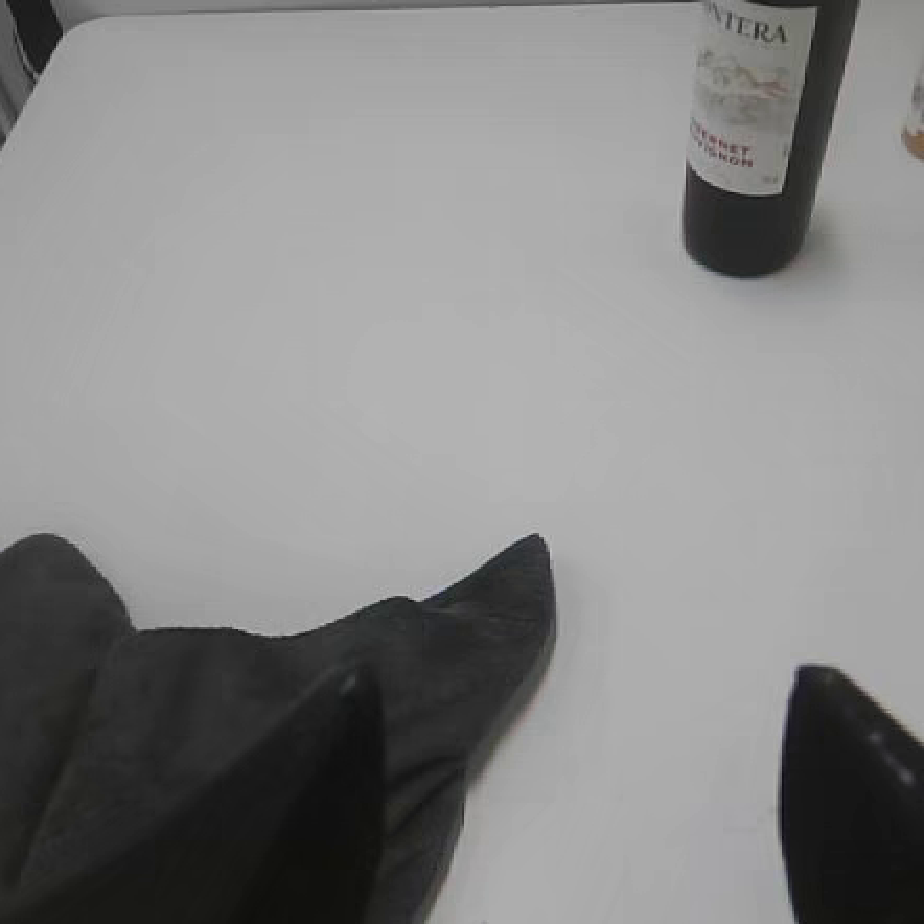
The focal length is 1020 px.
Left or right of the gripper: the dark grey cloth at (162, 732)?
left
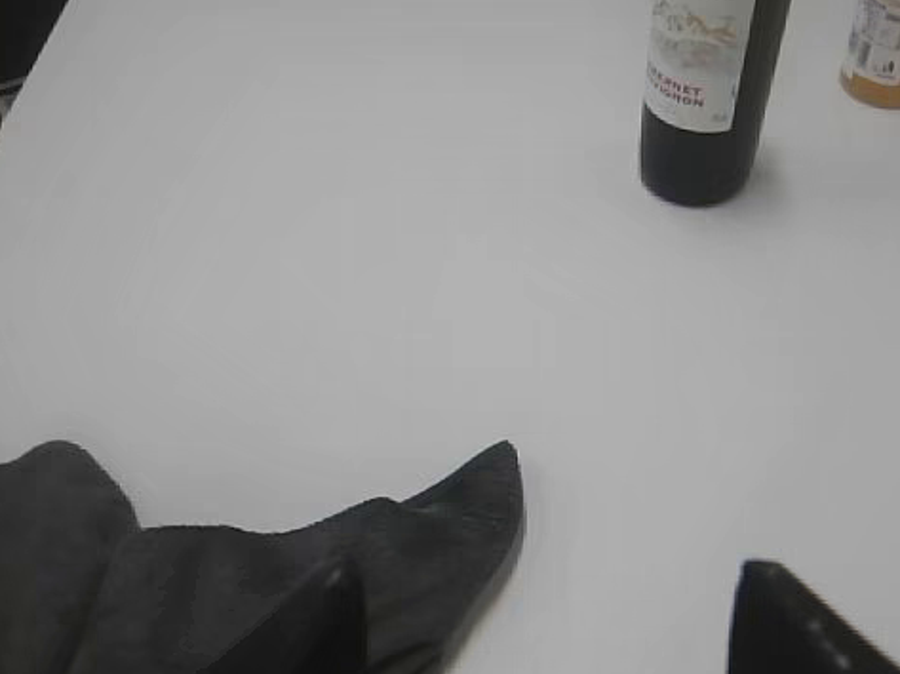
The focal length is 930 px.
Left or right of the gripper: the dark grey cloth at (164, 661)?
left
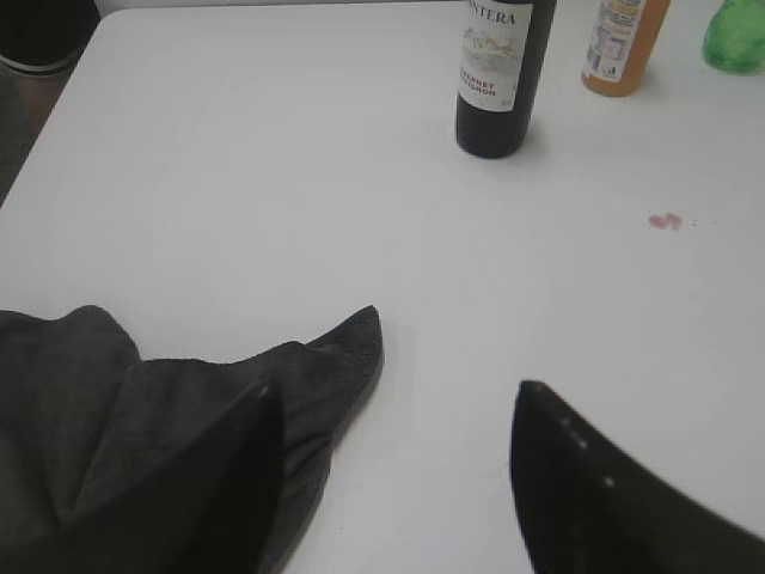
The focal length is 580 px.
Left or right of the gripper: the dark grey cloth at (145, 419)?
left
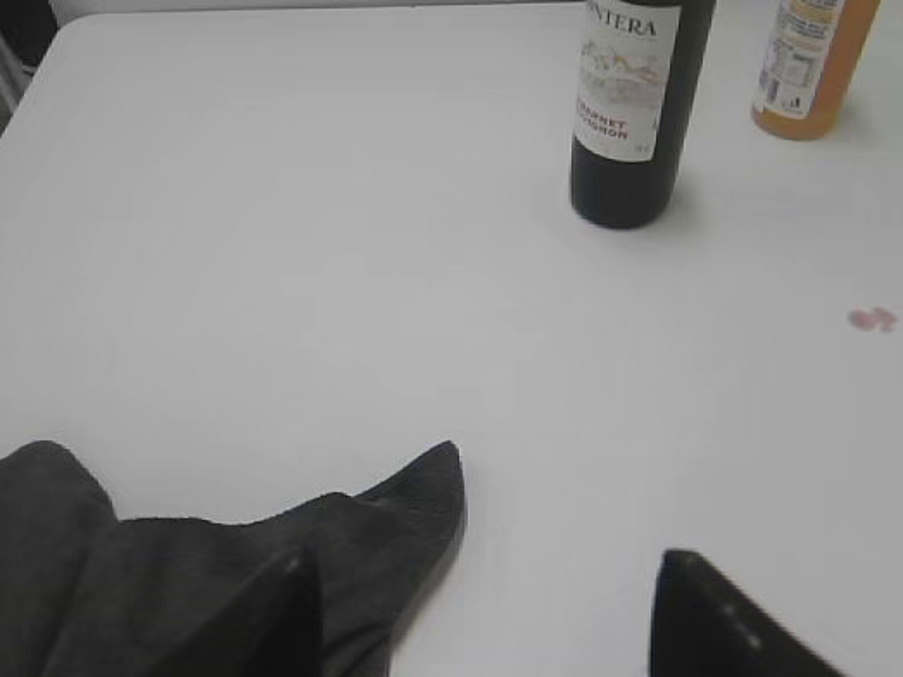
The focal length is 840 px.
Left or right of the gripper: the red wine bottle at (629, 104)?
right
